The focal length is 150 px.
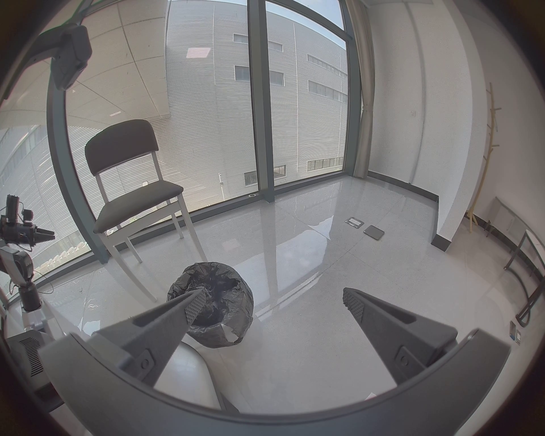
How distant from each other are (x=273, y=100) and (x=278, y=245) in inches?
47.48

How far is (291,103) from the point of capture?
1.16 metres

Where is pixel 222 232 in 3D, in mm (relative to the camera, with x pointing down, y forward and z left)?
(96, 973, 341)

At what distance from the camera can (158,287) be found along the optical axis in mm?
587

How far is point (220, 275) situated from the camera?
42.0cm

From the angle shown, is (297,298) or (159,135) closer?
(297,298)

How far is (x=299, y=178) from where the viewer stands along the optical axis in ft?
5.37

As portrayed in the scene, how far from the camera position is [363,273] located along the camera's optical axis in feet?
2.06

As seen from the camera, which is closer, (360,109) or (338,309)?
(338,309)

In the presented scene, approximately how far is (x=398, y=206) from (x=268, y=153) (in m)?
1.35

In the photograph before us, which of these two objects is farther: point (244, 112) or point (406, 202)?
point (406, 202)

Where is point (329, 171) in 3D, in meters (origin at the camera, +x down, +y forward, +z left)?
(-0.655, 1.901, -0.805)

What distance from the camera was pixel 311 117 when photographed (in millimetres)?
1349

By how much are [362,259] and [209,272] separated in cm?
74.6

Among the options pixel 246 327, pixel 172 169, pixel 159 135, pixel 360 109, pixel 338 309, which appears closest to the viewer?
pixel 246 327

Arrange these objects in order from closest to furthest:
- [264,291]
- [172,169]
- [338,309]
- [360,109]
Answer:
[338,309] < [264,291] < [172,169] < [360,109]

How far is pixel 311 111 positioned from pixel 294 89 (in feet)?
1.02

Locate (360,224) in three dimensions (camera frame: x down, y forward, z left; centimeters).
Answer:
(4.4, 97.4, -65.3)

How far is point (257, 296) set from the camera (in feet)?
1.90

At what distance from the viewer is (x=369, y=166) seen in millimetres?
1923

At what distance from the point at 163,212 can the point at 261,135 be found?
2.986 feet

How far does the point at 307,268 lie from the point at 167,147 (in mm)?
1177

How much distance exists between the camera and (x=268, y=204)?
4.215 ft
